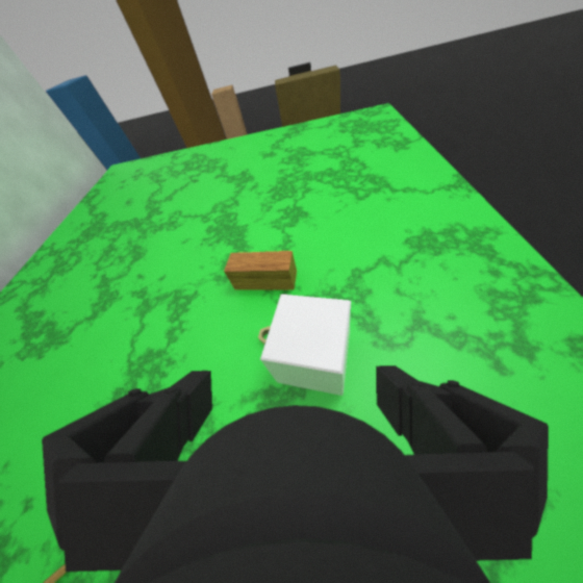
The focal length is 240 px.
The distance between the lens and the surface at (198, 279) is thirty-one centimetres.
The range from the camera to the block at (309, 343) is seventeen centimetres.
Out of the nut at (263, 333) and the surface at (107, 153), the one further from the camera is the surface at (107, 153).
In the real scene, the nut at (263, 333) and the block at (309, 343) are separated by eight centimetres, point to point.
Of the surface at (393, 189) and the surface at (146, 14), the lower depth value goes to the surface at (393, 189).
